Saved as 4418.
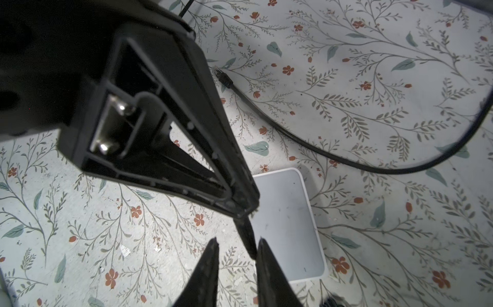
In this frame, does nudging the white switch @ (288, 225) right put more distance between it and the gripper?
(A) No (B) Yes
(B)
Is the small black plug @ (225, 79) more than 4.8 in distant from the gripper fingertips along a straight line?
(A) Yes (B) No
(A)
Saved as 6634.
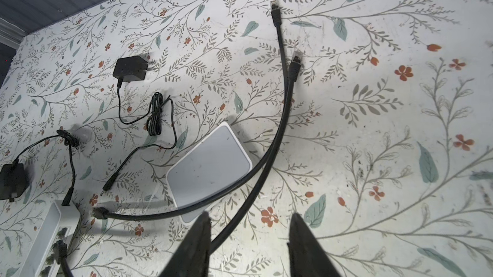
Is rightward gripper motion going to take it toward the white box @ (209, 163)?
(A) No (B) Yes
(A)
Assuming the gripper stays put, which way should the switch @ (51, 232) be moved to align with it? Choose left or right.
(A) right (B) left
(A)
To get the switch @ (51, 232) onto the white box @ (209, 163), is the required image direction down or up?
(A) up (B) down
(A)
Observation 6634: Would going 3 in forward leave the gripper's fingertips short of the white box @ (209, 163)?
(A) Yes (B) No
(A)
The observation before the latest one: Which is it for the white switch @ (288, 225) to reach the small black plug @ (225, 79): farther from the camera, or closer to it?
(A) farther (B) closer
(A)
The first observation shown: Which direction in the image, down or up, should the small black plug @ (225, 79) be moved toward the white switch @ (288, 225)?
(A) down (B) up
(A)
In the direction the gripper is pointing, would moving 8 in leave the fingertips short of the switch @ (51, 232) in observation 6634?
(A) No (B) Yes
(A)
